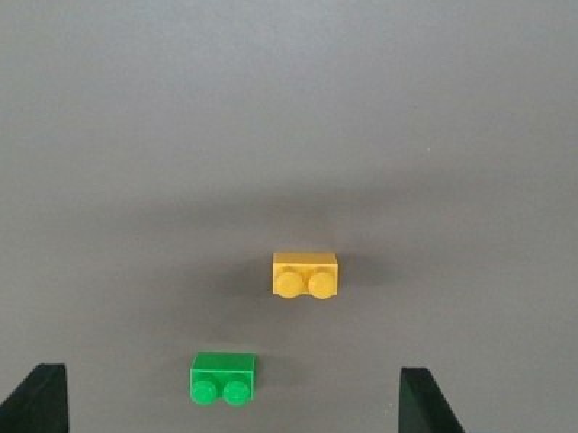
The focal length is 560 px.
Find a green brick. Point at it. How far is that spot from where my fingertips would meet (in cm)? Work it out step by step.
Where the fingertips would meet: at (236, 379), depth ≈ 16.4 cm
Green brick: at (220, 374), depth ≈ 56.2 cm
Ahead = object depth − fingertip depth = 56.2 − 16.4 = 39.8 cm
Right of the fingertips ≈ -4.1 cm
Down from the fingertips ≈ 14.6 cm
Distance = √(ahead² + right² + down²) = √(39.8² + (-4.1)² + 14.6²) = 42.6 cm
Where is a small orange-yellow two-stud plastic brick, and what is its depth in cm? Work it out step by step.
Position in the image: (301, 272)
Opposite edges: (273, 276), (337, 276)
Size in the image = 337 − 273 = 64 px
True size ≈ 6.1 cm
Distance = focal length × true size / size in the image = 560 × 6.1 / 64 = 53.4 cm
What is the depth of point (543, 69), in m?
0.540
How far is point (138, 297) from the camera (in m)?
0.585
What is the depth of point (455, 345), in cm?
59.0
